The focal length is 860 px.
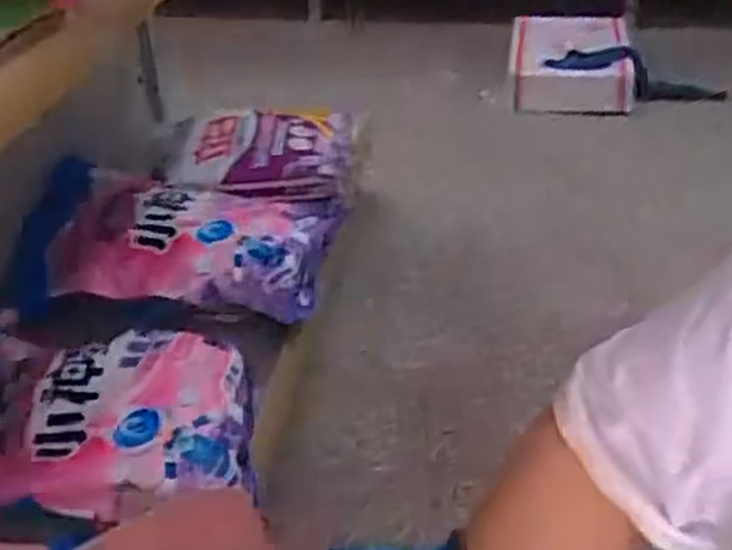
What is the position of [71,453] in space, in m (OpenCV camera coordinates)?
(-0.279, 0.170, 0.815)

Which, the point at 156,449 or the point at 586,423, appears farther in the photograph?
the point at 156,449

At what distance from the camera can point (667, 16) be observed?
2.220 metres

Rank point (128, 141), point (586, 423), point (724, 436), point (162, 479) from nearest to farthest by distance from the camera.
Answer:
point (724, 436)
point (586, 423)
point (162, 479)
point (128, 141)

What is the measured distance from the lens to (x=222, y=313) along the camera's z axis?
1048 mm

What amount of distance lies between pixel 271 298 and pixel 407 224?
1.742ft

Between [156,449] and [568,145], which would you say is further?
[568,145]

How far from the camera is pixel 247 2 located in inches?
90.51

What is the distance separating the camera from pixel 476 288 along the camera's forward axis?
1.506m

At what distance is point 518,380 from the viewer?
4.051 feet

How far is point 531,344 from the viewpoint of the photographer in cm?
123.8

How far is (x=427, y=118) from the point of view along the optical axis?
199.6 centimetres

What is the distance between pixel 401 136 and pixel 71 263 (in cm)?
106.8

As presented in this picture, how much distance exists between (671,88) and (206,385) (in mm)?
1677

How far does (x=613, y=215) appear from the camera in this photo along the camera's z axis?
1.584 metres

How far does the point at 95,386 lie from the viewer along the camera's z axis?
891 mm

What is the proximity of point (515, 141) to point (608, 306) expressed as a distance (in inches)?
22.96

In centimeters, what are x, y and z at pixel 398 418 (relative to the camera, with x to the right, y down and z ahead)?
(4.4, 19.2, 113.8)

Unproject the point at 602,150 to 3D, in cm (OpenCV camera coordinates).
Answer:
(55.3, -29.0, 200.8)

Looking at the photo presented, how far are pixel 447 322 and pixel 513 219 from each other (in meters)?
0.238

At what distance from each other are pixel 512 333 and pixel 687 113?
107.5cm

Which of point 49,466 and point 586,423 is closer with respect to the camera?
point 586,423

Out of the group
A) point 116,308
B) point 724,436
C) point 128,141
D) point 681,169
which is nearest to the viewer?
point 724,436
